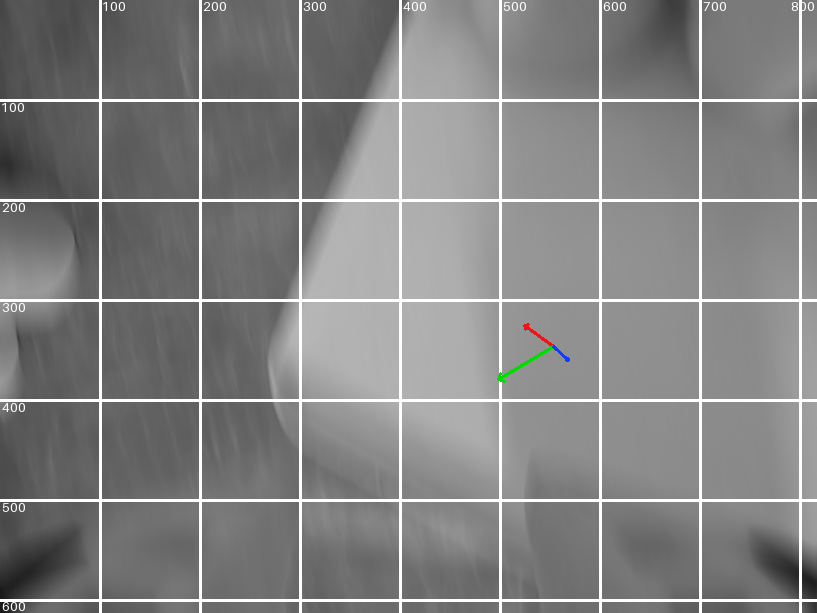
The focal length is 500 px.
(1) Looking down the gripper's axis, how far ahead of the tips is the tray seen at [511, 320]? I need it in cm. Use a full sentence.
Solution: Along the gripper's pointing direction, the tray seen at [511, 320] lies ahead of the fingertips by 13.6 centimetres.
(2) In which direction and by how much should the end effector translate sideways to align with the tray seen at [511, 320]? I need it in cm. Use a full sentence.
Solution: The lateral shift required before the jaws line up with the tray seen at [511, 320] is 4.5 centimetres right.
